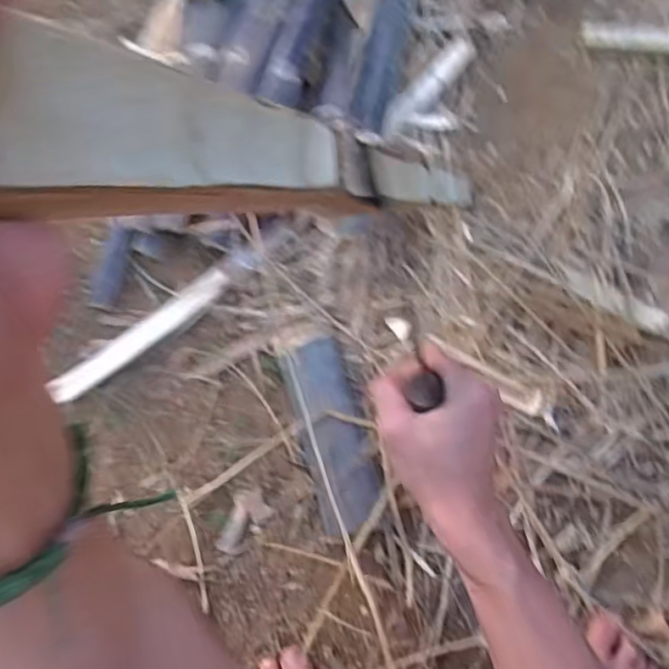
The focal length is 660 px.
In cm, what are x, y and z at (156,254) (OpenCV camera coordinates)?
(-22.1, -9.4, 84.2)

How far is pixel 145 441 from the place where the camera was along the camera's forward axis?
774 millimetres

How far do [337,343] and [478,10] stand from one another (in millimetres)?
487

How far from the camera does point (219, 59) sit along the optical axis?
86.8 cm

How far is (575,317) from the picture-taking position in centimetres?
75.0

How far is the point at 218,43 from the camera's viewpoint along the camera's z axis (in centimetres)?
90.6

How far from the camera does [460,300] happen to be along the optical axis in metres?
0.793

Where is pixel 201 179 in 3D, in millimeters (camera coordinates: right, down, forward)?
(-36, -40, 186)

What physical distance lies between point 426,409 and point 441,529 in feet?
0.263

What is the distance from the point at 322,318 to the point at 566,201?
1.040ft

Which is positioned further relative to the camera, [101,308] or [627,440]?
[101,308]

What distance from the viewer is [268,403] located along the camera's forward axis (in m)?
0.788

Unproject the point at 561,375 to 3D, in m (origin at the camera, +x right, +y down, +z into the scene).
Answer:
(0.251, 0.048, 0.733)

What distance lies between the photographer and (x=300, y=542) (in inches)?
28.59

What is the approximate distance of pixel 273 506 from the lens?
740 millimetres

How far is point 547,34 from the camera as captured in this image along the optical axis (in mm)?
941

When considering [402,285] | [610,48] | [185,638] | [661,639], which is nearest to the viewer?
[185,638]

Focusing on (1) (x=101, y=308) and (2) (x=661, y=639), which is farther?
(1) (x=101, y=308)

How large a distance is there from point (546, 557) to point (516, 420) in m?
0.154

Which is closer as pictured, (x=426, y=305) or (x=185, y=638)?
(x=185, y=638)

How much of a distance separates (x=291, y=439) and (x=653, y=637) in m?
0.444

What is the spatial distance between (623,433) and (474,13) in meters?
0.580

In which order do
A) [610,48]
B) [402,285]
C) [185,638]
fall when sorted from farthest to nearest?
[610,48]
[402,285]
[185,638]
